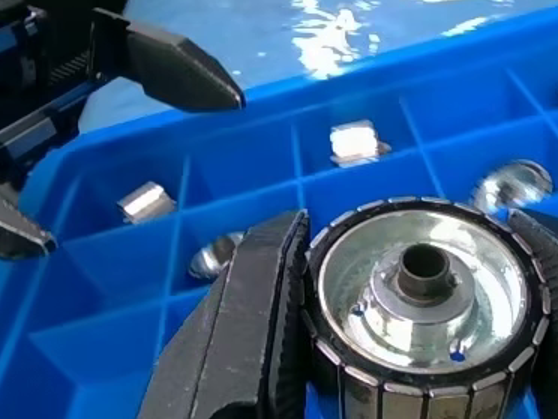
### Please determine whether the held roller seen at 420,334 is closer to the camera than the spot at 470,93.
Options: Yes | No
Yes

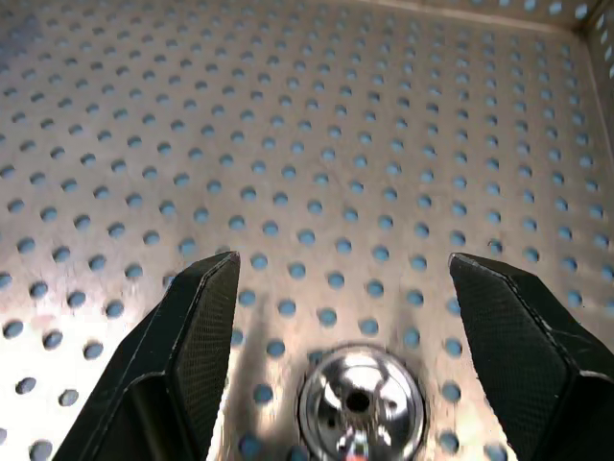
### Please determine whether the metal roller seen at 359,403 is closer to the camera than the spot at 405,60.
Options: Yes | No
Yes

